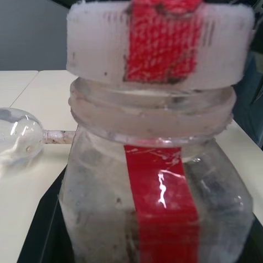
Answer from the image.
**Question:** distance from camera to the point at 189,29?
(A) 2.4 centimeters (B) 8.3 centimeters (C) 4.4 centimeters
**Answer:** (B)

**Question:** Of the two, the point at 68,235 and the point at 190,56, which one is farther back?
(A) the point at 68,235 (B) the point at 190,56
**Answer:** (B)

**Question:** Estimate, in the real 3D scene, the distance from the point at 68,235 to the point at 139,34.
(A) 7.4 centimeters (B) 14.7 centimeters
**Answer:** (A)

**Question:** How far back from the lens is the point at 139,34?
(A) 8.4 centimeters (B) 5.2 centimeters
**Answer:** (A)

